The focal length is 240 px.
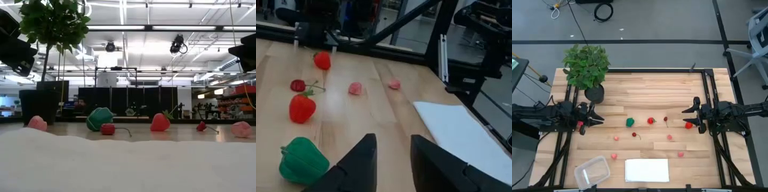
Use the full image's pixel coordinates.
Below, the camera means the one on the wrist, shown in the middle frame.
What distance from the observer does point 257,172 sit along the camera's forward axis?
261 millimetres

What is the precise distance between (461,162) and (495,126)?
0.523 metres

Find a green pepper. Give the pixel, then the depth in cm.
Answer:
(303, 159), 25.4 cm

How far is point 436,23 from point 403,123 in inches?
17.94

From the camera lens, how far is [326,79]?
53.2 centimetres

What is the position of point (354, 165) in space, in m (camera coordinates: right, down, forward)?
(-0.009, 0.021, 0.073)

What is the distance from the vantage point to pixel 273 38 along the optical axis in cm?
68.4

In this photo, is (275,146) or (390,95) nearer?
(275,146)

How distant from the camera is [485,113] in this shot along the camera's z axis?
0.590 m

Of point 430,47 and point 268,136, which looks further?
point 430,47

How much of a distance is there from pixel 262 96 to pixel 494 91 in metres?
3.695

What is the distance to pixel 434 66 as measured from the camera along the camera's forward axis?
0.810m

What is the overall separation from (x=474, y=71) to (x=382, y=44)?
1.111 feet

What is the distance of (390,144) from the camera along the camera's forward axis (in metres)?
0.373

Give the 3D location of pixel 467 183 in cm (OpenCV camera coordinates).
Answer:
(2.1, 2.3, 6.3)

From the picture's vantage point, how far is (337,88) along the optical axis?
0.505 meters

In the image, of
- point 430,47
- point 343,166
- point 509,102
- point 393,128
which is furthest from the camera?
point 509,102

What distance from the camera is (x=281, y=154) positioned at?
296 millimetres
